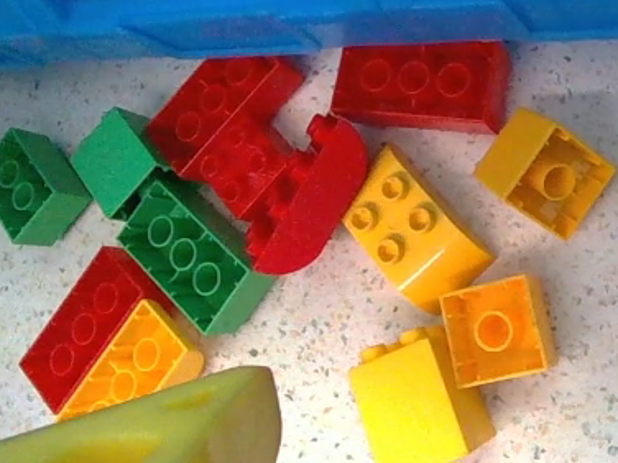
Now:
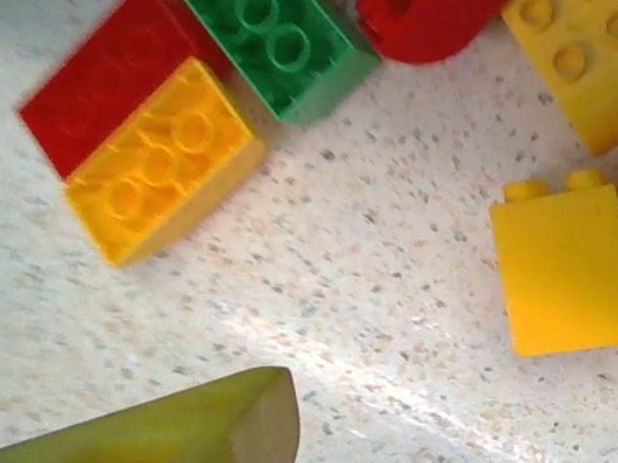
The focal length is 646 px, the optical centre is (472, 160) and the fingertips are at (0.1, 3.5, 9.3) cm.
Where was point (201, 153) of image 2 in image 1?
[153, 370]
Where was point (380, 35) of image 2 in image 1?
[255, 257]
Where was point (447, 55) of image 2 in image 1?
[309, 261]
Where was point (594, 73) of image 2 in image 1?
[406, 255]
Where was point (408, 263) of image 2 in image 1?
[321, 428]
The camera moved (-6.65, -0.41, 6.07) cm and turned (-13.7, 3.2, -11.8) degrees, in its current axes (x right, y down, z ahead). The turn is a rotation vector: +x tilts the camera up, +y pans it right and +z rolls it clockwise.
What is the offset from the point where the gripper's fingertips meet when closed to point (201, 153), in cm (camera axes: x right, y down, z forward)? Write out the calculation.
Same point in image 1: (153, 370)
Lens distortion: small
Without the rotation = (153, 370) rotated by (13.7, -3.2, 11.8) degrees = (99, 142)
Disparity in x = 99 - 201 = -102 px
Pixels from centre = 99 - 472 = -373 px
Depth = (focal length * move right - pixels from centre * move ahead) / disparity = (646 * (-6.65) - (-373) * 6.07) / (-102) = (-4295.9 - (-2264.11)) / (-102) = -2031.79 / (-102) = 19.9 cm
Right of the camera = (x - centre x) * depth / focal length = (201 - 472) * 19.9 / 646 = -8.3 cm
Down from the camera = (y - centre y) * depth / focal length = (153 - 160) * 19.9 / 646 = -0.2 cm
Offset = (right, down, depth) - fingertips = (-8.3, -0.2, 19.9) - (0.1, 3.5, 9.3) = (-8.4, -3.7, 10.6) cm
Would closing now pinch that exact spot? no
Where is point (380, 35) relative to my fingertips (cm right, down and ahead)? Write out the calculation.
Same point in image 1: (255, 257)
Lens distortion: small
Without the rotation = (255, 257) rotated by (13.7, -3.2, 11.8) degrees = (214, 52)
Disparity in x = 214 - 380 = -166 px
Pixels from centre = 214 - 472 = -258 px
Depth = (focal length * move right - pixels from centre * move ahead) / disparity = (646 * (-6.65) - (-258) * 6.07) / (-166) = (-4295.9 - (-1566.06)) / (-166) = -2729.84 / (-166) = 16.4 cm
Right of the camera = (x - centre x) * depth / focal length = (380 - 472) * 16.4 / 646 = -2.3 cm
Down from the camera = (y - centre y) * depth / focal length = (35 - 160) * 16.4 / 646 = -3.2 cm
Offset = (right, down, depth) - fingertips = (-2.3, -3.2, 16.4) - (0.1, 3.5, 9.3) = (-2.4, -6.7, 7.1) cm
Would closing now pinch that exact spot? no
